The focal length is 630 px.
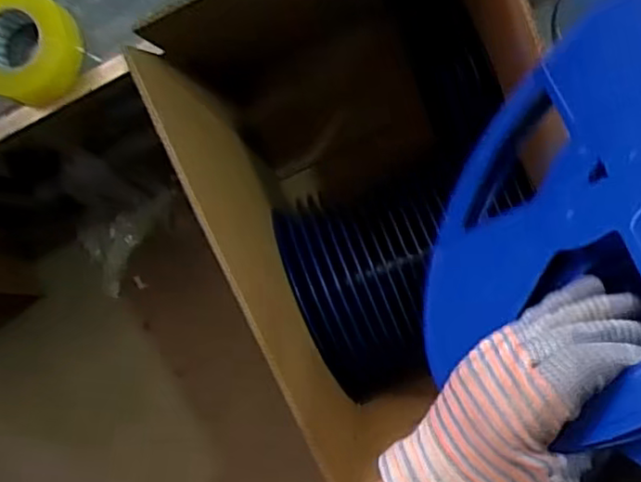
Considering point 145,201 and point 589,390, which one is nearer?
point 589,390

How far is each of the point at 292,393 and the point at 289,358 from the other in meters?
0.06

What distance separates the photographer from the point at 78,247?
126.7 cm

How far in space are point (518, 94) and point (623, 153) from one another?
164 millimetres

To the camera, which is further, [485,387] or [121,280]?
[121,280]

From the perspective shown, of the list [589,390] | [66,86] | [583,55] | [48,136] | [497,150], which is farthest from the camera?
[48,136]

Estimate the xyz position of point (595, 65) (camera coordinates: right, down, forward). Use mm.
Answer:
(185, -118, 422)

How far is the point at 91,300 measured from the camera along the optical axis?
1273 millimetres

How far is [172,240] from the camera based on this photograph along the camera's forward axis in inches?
53.08

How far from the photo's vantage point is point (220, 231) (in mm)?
668

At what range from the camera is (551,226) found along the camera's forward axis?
380mm

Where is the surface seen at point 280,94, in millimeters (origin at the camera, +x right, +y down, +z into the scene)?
(-68, -251, 1105)

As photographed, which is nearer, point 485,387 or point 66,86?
point 485,387

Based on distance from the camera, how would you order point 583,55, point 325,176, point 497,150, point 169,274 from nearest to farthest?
point 583,55
point 497,150
point 325,176
point 169,274

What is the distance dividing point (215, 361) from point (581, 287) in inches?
47.38

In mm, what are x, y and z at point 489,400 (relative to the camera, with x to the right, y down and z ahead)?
(78, 73, 284)

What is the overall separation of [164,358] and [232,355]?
190mm

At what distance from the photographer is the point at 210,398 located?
143.3cm

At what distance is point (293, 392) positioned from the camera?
697 millimetres

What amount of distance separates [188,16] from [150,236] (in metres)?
0.51

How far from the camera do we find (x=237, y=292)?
25.77 inches

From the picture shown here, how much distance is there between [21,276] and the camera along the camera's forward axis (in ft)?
4.06

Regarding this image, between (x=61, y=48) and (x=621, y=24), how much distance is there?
673 mm
